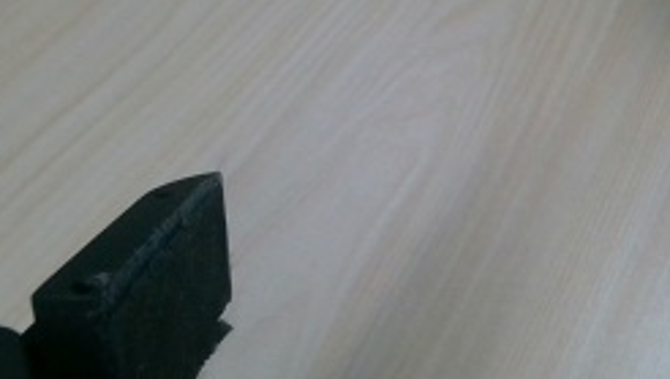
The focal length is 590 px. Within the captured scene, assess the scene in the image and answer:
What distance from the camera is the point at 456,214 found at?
8.91 inches

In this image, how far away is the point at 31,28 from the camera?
0.284 meters

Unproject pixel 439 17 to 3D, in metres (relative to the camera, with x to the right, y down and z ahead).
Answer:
(0.050, -0.081, 0.272)

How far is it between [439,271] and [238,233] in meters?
0.077

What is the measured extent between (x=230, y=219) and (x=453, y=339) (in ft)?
0.312

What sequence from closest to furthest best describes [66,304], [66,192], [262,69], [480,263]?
[66,304]
[480,263]
[66,192]
[262,69]

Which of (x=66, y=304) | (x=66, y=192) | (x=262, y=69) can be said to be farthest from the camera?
(x=262, y=69)

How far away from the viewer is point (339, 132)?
247 mm

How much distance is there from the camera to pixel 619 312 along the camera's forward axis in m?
0.205

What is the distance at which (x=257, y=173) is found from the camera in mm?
241

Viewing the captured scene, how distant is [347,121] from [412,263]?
68 millimetres

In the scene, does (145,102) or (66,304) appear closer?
(66,304)

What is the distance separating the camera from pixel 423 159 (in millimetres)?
238

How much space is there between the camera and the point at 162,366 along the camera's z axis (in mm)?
79

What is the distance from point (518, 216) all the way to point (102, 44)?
0.652 feet

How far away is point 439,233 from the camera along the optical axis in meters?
0.224

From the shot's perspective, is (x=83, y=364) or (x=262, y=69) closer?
(x=83, y=364)

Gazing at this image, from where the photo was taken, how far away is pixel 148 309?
76 mm

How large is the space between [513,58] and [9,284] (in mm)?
221

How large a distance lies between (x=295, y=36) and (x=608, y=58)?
14.4 centimetres

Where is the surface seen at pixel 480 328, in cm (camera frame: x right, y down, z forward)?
(5.2, 4.9, 20.7)

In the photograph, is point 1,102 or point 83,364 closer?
point 83,364

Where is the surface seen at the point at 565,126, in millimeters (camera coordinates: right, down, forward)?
(98, -27, 240)
